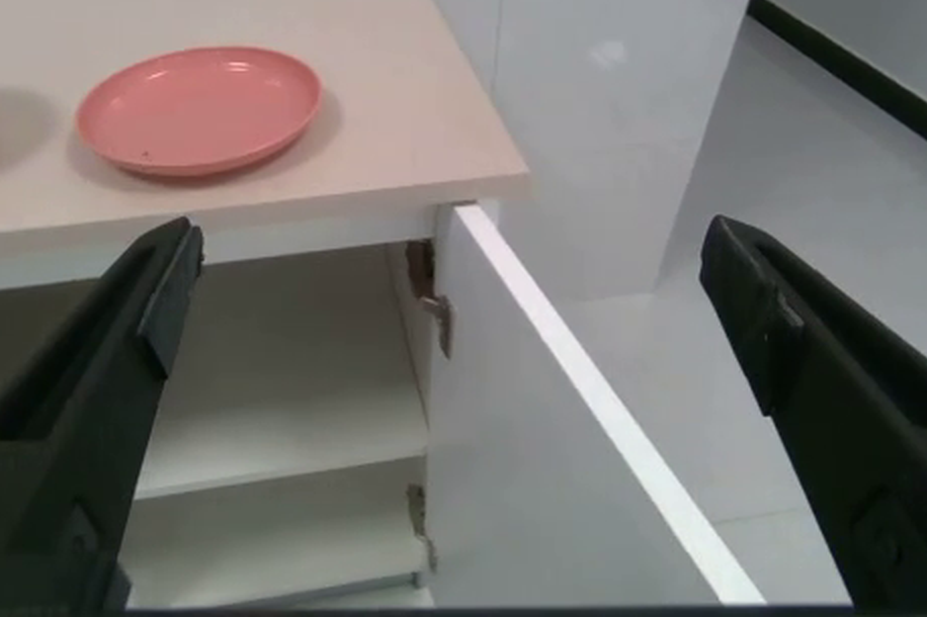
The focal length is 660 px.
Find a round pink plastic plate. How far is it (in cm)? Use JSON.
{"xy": [201, 110], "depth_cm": 49.8}
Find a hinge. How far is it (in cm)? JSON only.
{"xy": [436, 304], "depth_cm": 51.5}
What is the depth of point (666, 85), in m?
1.137
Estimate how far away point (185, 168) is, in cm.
41.4
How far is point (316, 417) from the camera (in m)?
0.713
